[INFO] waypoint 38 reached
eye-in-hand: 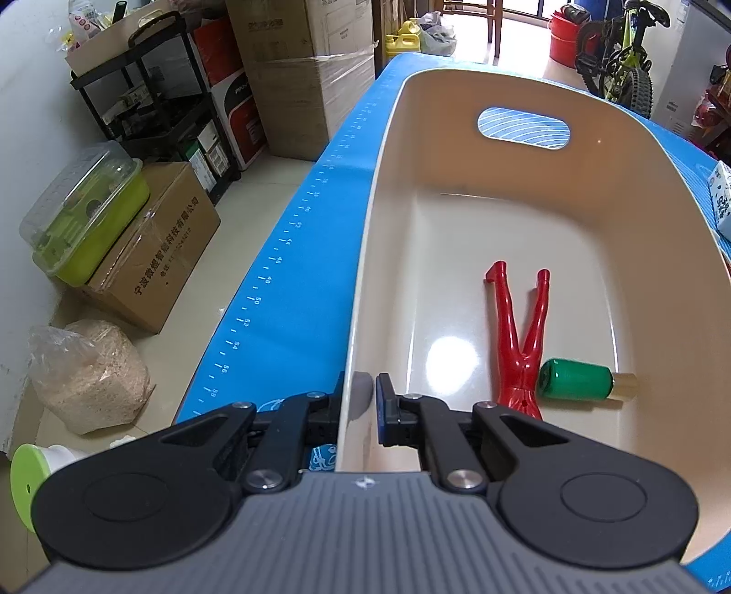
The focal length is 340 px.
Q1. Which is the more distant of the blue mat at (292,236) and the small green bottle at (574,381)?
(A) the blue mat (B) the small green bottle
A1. (A) the blue mat

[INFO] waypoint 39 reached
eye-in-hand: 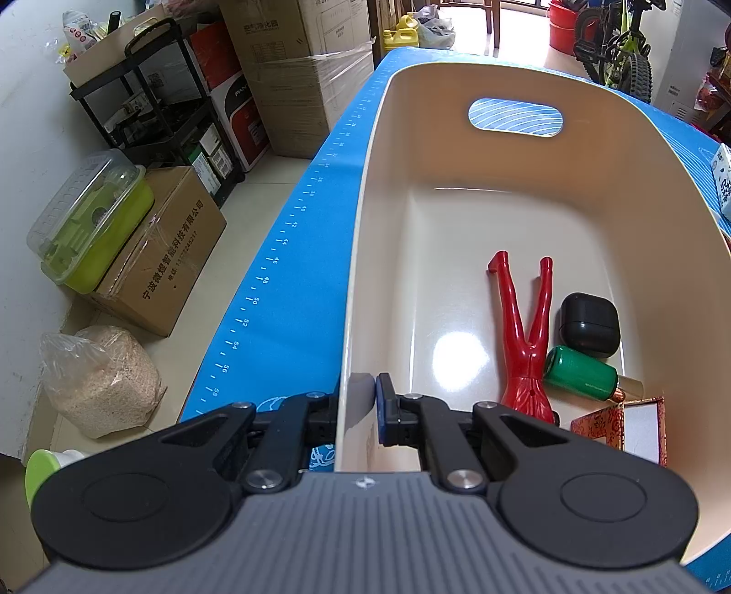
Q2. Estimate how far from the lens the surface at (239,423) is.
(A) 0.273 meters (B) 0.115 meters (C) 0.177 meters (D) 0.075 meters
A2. (D) 0.075 meters

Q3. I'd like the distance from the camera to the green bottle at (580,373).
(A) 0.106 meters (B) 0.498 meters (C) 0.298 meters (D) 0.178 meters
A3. (D) 0.178 meters

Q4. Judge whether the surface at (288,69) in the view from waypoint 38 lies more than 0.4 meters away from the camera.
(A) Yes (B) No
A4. (A) Yes

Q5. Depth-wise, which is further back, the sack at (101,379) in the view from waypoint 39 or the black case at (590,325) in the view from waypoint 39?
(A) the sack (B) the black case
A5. (A) the sack

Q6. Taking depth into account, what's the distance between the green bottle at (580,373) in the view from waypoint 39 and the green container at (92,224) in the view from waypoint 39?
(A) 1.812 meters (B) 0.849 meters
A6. (B) 0.849 meters

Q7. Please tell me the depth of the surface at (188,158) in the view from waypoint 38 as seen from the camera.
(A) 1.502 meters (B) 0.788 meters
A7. (B) 0.788 meters

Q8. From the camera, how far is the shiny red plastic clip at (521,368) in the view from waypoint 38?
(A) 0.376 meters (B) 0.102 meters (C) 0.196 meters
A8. (C) 0.196 meters

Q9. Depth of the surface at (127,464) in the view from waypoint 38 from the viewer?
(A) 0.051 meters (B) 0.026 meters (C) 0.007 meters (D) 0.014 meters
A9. (A) 0.051 meters

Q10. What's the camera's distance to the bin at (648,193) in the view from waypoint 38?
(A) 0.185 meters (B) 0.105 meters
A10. (A) 0.185 meters

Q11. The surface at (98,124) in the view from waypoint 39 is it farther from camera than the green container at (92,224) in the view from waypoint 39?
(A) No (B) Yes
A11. (B) Yes

